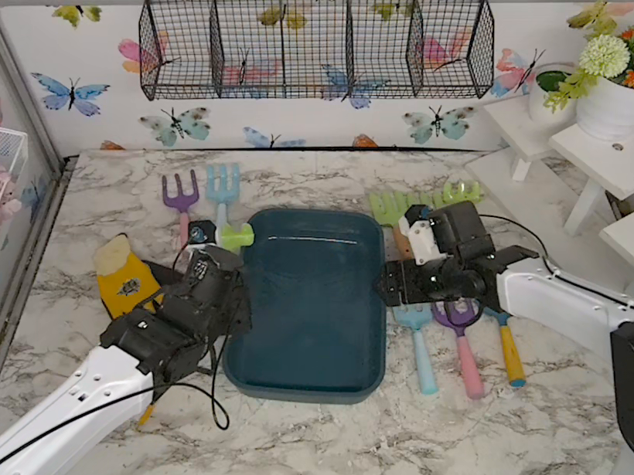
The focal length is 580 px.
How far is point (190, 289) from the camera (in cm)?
60.9
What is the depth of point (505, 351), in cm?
94.6
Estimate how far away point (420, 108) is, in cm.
121.2
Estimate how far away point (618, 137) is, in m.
0.945
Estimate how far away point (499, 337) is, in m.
0.971
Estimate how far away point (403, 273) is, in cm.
84.4
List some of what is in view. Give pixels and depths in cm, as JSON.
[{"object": "white flower pot", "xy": [617, 110], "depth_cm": 89.0}, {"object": "small white pot", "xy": [549, 73], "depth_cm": 106.3}]
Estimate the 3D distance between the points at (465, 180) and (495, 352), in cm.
38.7
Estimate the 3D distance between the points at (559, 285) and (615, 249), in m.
0.372
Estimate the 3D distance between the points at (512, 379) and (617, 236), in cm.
27.9
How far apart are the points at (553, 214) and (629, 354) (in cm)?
68.8
